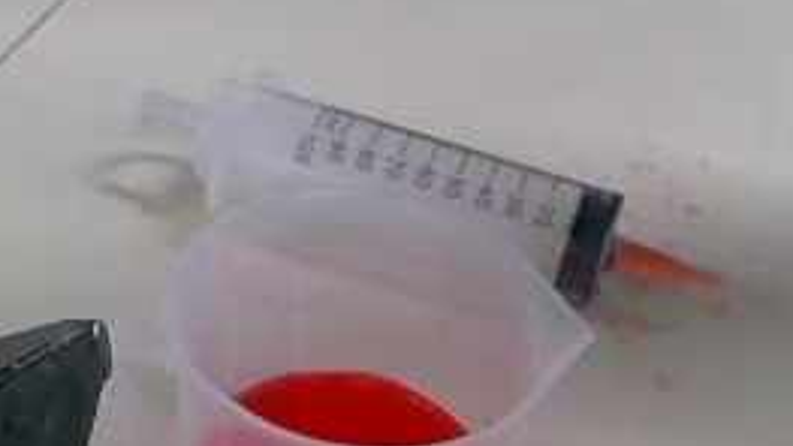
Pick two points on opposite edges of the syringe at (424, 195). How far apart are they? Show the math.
Real size: about 18.7 cm
Edges: (143, 122), (689, 265)
Size in the image = sqrt((689 - 143)^2 + (265 - 122)^2) = 564 px
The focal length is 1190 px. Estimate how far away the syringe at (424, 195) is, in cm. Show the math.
Distance from the camera = focal length * real size / size in the image = 1190 * 18.7 / 564 = 39.5 cm
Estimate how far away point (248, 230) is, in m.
0.257
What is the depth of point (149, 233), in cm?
35.3
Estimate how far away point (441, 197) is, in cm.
34.1
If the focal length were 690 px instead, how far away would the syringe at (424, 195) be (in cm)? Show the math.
Distance from the camera = focal length * real size / size in the image = 690 * 18.7 / 564 = 22.9 cm
